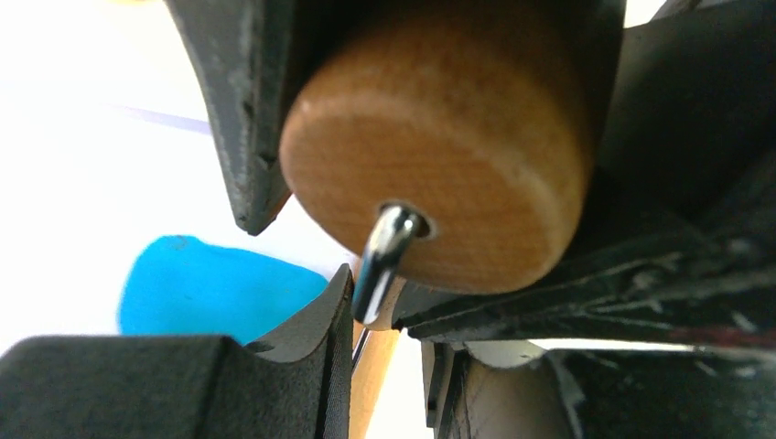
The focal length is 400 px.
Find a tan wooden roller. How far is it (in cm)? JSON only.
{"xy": [437, 123], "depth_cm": 3.6}
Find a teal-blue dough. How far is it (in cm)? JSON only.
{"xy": [203, 288], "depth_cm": 18.3}
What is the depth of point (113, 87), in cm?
21.4
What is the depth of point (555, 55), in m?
0.037
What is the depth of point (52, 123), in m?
0.196
